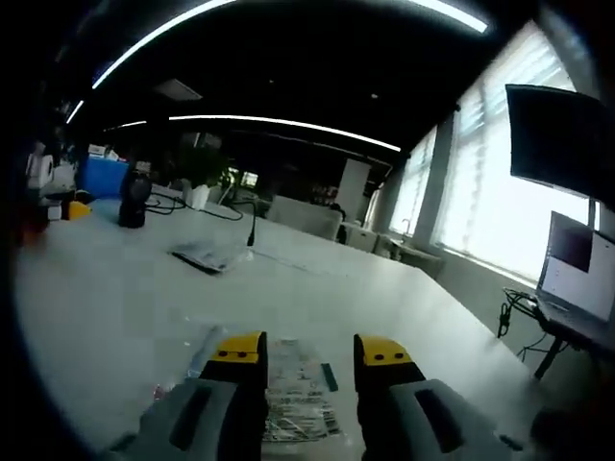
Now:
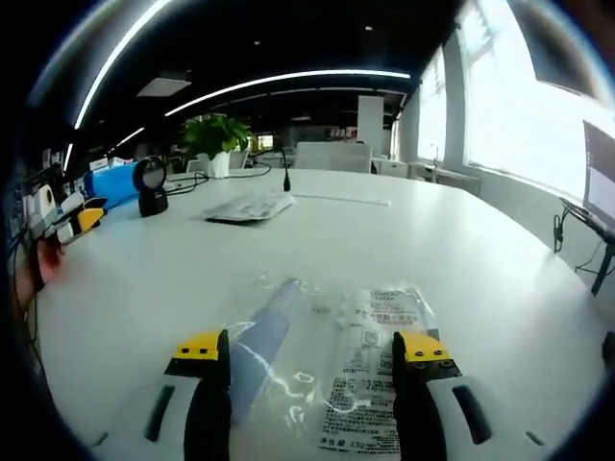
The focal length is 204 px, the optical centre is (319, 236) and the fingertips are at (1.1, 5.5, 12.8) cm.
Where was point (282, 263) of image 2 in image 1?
[225, 316]
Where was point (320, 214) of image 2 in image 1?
[270, 278]
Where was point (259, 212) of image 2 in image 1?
[218, 263]
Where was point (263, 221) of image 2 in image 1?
[220, 272]
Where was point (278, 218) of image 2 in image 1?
[233, 272]
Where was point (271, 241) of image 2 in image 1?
[221, 293]
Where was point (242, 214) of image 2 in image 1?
[203, 260]
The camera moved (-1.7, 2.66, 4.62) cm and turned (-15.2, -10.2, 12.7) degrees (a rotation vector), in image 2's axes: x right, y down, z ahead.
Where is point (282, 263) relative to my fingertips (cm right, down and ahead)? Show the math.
Match in image 1: (225, 316)
Lens distortion: too large to triangulate
Depth: about 20.8 cm
Right of the camera = (x - centre x) * depth / focal length = (282 - 319) * 20.8 / 204 = -3.8 cm
Down from the camera = (y - centre y) * depth / focal length = (263 - 236) * 20.8 / 204 = 2.8 cm
From the fingertips = (right, down, depth) - fingertips = (-3.8, 2.8, 20.8) - (1.1, 5.5, 12.8) = (-4.9, -2.7, 8.0) cm
Between the fingers? no
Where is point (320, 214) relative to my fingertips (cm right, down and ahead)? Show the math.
Match in image 1: (270, 278)
Lens distortion: too large to triangulate
Depth: about 35.4 cm
Right of the camera = (x - centre x) * depth / focal length = (320 - 319) * 35.4 / 204 = 0.2 cm
Down from the camera = (y - centre y) * depth / focal length = (214 - 236) * 35.4 / 204 = -3.8 cm
From the fingertips = (right, down, depth) - fingertips = (0.2, -3.8, 35.4) - (1.1, 5.5, 12.8) = (-0.9, -9.3, 22.6) cm
Between the fingers? no
